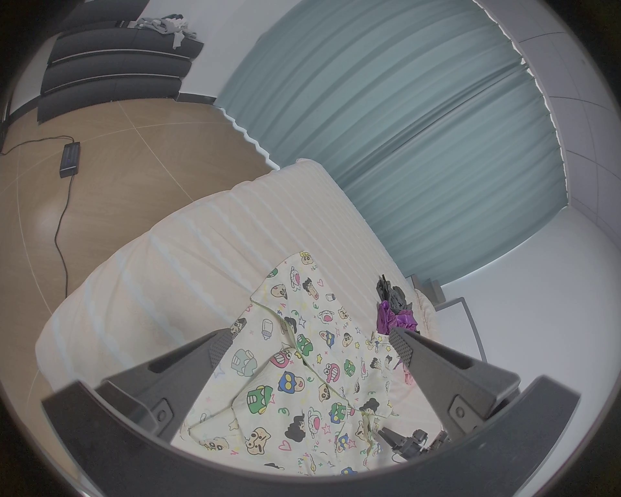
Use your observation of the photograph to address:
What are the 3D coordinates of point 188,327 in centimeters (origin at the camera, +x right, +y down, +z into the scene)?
(-17.9, 11.7, 20.1)

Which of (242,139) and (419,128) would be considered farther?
(242,139)

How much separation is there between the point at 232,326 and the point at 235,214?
25.3 cm

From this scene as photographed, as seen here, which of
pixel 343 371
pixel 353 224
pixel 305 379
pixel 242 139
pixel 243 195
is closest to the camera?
pixel 305 379

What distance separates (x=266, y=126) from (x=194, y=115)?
0.670m

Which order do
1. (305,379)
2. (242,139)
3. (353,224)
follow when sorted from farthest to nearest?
(242,139) → (353,224) → (305,379)

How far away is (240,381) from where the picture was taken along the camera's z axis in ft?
0.677

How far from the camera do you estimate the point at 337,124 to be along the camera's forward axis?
3.926 feet

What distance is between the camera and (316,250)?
552 millimetres

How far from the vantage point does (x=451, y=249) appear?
58.06 inches

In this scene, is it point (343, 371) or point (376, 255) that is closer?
point (343, 371)

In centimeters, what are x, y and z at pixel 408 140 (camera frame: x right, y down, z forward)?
(80.9, -88.2, 109.5)

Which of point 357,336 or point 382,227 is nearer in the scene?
point 357,336

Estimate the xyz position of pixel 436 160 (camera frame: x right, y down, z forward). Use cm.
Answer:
(106.2, -73.3, 109.5)

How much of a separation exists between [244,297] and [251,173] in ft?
4.027

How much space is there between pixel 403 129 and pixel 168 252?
1.618m

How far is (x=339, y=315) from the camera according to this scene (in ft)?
1.534

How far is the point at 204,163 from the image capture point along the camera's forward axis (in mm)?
913

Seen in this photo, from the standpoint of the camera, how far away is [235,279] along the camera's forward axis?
11.84 inches

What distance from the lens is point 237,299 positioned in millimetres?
284

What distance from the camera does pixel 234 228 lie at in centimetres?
35.6

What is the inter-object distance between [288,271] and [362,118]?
140.6cm

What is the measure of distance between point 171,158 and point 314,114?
114.5cm
